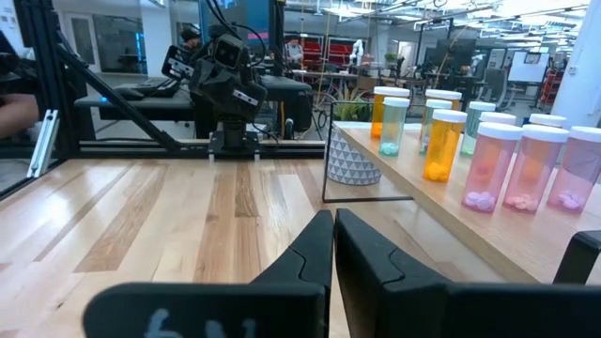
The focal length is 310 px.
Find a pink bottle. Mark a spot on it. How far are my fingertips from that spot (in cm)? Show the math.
Where the fingertips would meet: pixel (334, 222), depth ≈ 10.9 cm
Pink bottle: pixel (500, 135), depth ≈ 19.9 cm
Forward = object depth - fingertip depth = 19.9 - 10.9 = 9.0 cm
Right of the fingertips ≈ 11.8 cm
Down from the fingertips ≈ -4.1 cm
Total distance = sqrt(forward^2 + right^2 + down^2) = sqrt(9.0^2 + 11.8^2 + (-4.1)^2) = 15.4 cm
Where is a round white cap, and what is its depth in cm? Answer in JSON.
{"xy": [543, 132], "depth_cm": 20.5}
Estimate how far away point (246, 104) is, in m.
0.563
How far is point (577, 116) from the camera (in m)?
4.515
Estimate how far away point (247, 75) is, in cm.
59.9
